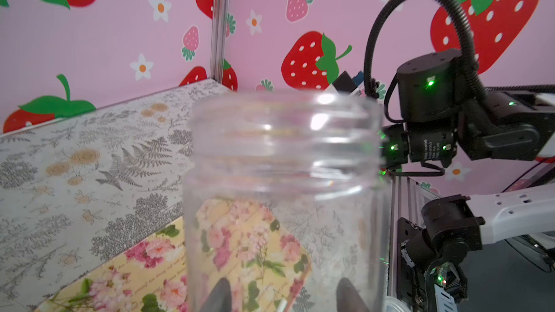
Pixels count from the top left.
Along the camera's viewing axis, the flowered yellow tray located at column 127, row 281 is 26.6 cm out.
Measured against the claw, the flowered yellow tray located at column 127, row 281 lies left.
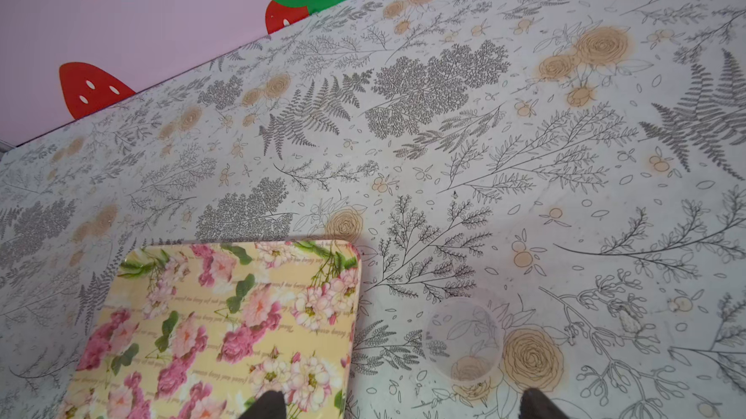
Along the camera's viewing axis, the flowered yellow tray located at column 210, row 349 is 25.9 cm out.
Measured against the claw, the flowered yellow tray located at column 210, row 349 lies left.
